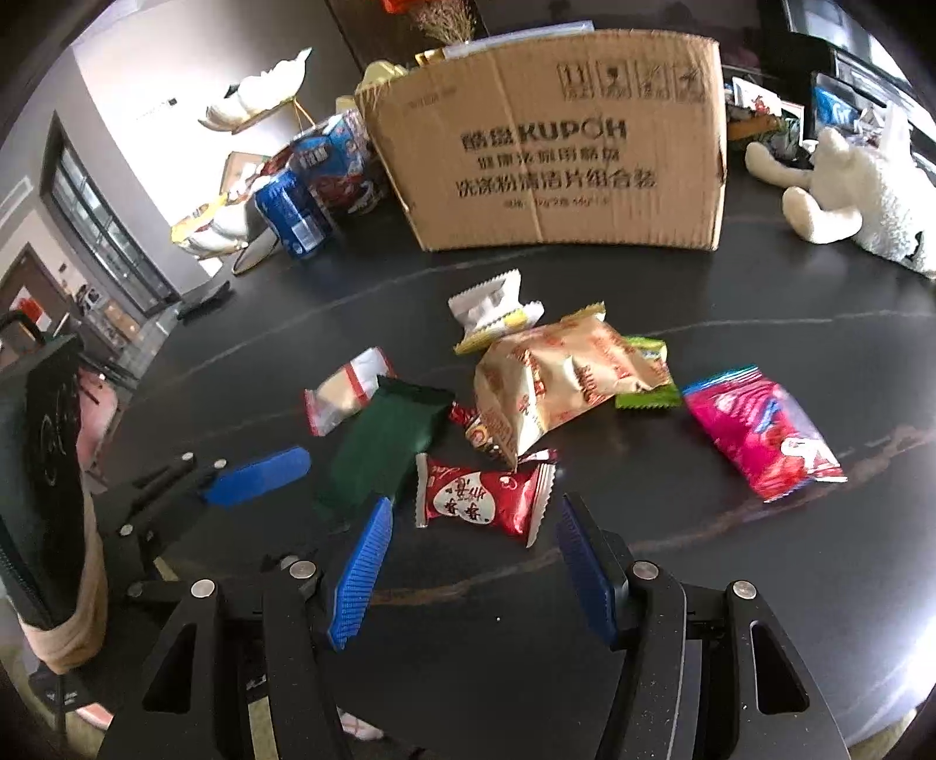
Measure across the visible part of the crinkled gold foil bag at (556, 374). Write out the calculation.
Real size ≈ 7.6 cm
Edges: (480, 419), (622, 337)
Apparent size = √((622 - 480)² + (419 - 337)²) = 164 px
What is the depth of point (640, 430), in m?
0.154
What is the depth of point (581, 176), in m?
0.186
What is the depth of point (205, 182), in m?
1.440
